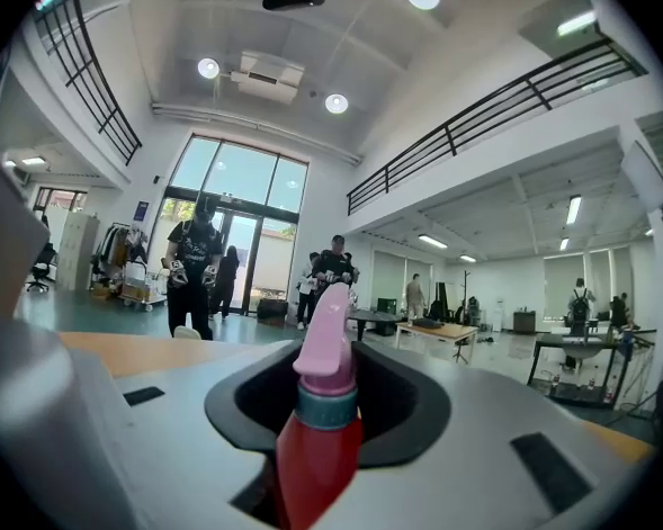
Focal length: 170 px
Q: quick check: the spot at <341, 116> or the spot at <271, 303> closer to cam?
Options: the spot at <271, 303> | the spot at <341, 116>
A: the spot at <271, 303>
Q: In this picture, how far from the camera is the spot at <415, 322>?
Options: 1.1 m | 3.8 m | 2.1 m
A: 2.1 m
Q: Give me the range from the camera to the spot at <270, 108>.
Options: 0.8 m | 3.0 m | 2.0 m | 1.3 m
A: 3.0 m
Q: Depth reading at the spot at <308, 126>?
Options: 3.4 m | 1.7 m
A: 3.4 m
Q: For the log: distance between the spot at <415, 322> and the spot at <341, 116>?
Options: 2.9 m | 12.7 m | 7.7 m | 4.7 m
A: 4.7 m
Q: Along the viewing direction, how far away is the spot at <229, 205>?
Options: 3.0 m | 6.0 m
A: 3.0 m
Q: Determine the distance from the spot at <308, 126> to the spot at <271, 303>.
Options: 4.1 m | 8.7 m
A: 4.1 m
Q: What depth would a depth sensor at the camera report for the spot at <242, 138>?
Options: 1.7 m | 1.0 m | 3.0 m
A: 3.0 m
